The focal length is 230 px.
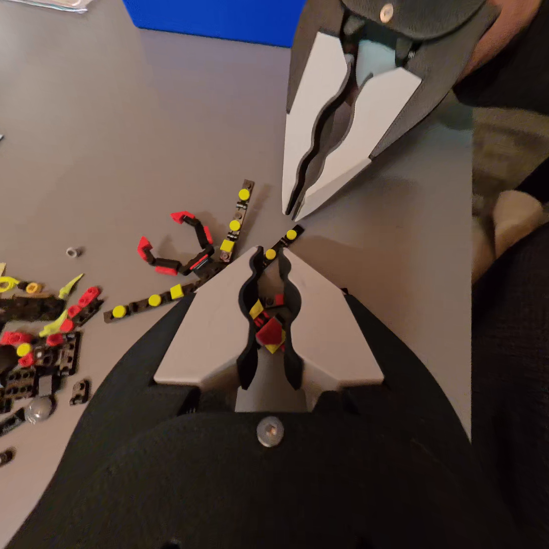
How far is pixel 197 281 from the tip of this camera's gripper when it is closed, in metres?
0.07

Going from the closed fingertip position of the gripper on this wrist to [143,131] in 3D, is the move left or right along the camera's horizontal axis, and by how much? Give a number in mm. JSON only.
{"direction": "left", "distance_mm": 128}

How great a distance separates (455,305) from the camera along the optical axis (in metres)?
0.18

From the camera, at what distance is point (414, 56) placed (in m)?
0.12

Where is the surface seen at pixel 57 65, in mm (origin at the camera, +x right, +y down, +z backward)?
(-235, -227, -249)

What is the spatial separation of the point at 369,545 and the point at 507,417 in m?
0.18

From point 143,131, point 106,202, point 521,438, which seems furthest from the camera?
point 143,131

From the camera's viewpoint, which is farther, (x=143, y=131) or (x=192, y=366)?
(x=143, y=131)

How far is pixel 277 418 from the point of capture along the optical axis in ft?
0.17

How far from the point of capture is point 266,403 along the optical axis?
0.15 metres

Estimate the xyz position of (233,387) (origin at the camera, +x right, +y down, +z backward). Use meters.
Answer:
(-0.013, 0.035, -0.071)

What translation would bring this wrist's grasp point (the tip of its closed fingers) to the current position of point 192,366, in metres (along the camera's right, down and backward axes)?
(-0.024, 0.041, 0.085)

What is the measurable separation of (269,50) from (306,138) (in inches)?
8.55

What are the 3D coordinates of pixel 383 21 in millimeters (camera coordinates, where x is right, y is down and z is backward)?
(54, -125, -114)

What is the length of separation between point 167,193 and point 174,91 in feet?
0.43

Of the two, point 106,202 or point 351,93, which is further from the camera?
point 106,202

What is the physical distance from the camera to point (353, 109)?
0.436 ft

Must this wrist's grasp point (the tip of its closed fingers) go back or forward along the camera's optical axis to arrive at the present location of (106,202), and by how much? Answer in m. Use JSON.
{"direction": "forward", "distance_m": 0.045}

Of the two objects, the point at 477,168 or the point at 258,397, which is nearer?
the point at 258,397

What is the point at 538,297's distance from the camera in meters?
0.16

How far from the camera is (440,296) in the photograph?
18.2 cm

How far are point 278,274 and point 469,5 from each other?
6.52 inches

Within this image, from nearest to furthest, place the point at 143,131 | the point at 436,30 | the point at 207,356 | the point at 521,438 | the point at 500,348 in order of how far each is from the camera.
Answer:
1. the point at 207,356
2. the point at 436,30
3. the point at 521,438
4. the point at 500,348
5. the point at 143,131

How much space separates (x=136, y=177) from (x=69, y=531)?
0.23 metres

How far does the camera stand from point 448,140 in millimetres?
235

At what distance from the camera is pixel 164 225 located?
7.61 inches

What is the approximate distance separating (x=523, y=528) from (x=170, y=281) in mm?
261
